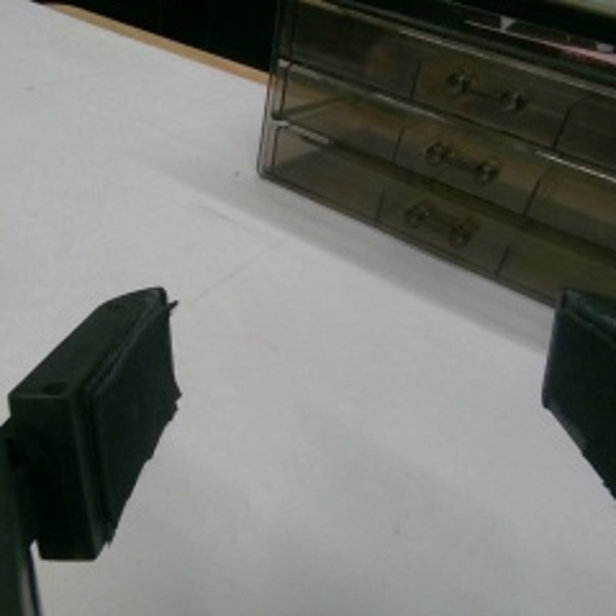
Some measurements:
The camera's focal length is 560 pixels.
How long is the drawer at <506, 96> please (centimetres)?
6.7 centimeters.
camera to the drawer at <506, 96> distance pls
In centimetres, please.
24.5 centimeters.
